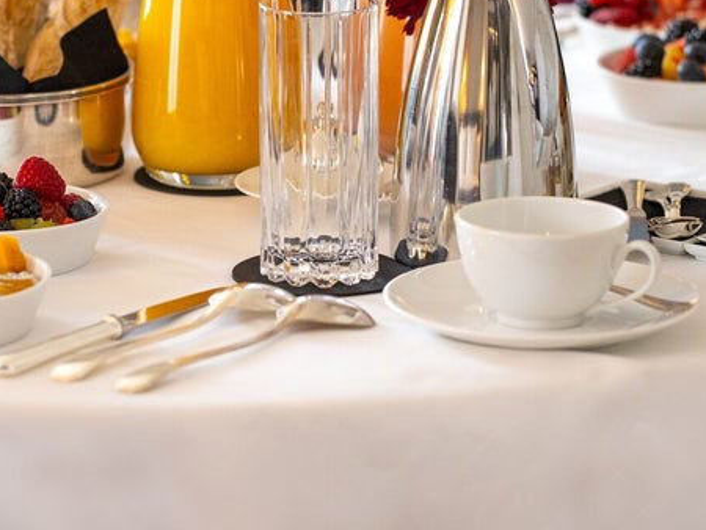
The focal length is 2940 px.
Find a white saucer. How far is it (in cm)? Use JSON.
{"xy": [479, 326], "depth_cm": 152.7}
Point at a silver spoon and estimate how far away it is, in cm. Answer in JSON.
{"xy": [281, 325], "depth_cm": 153.8}
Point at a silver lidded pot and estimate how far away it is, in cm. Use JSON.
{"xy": [482, 82], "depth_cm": 162.7}
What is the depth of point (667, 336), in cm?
153.3
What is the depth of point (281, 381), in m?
1.479
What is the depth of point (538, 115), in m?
1.636
